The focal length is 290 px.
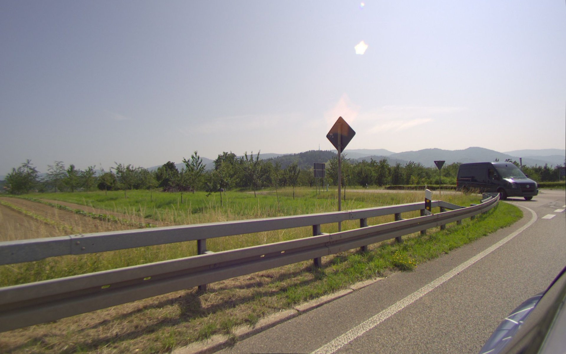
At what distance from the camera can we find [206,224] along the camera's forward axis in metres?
15.7

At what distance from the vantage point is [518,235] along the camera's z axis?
24.3ft

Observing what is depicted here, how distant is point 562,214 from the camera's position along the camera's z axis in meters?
11.2

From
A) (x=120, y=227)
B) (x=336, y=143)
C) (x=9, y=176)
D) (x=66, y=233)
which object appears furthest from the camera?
(x=9, y=176)

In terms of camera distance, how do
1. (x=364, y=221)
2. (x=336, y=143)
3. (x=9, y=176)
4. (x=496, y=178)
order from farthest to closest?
(x=9, y=176) → (x=496, y=178) → (x=364, y=221) → (x=336, y=143)

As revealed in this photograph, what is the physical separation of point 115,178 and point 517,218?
3582 centimetres

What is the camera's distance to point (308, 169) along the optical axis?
72643mm

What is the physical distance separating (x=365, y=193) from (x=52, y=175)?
56446 mm

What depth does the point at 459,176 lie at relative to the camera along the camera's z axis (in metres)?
24.1

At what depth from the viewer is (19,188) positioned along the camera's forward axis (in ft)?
218

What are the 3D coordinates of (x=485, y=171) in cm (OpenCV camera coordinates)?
(1499, -16, 2128)

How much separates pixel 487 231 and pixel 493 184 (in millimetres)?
15817

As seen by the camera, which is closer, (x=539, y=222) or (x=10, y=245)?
(x=539, y=222)

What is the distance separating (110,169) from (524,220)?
36730 millimetres

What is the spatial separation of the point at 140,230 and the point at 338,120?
11.5 metres

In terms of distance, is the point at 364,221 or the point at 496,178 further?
the point at 496,178

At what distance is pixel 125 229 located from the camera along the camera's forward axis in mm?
14671

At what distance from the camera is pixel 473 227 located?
26.2 feet

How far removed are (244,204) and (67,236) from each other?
41.3 ft

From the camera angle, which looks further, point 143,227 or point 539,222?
point 143,227

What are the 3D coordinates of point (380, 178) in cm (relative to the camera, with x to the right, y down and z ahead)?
(2089, 95, 6062)

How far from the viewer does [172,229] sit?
46.9 feet

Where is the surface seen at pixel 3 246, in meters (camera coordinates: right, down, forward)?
(-10.49, 2.66, 11.14)
